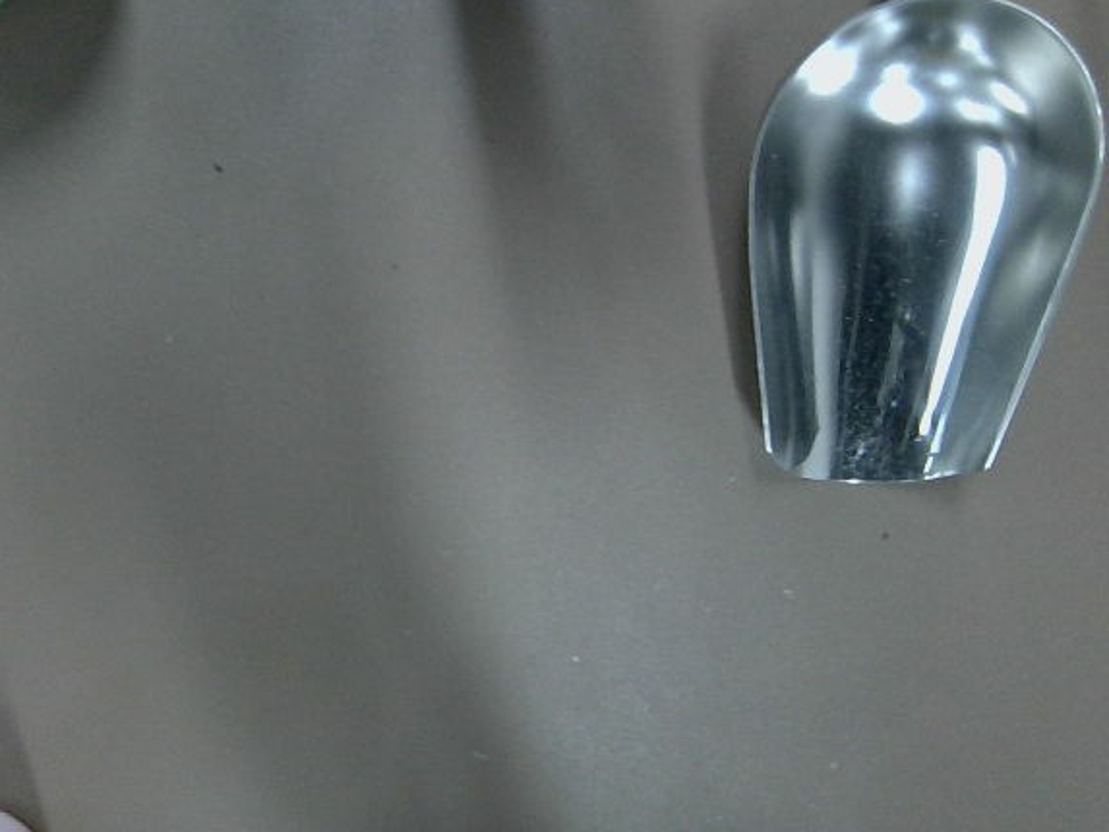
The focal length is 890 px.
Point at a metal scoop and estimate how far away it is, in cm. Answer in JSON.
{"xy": [926, 252], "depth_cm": 27.7}
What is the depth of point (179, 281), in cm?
29.9
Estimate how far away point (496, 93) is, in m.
0.291
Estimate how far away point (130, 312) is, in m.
0.300
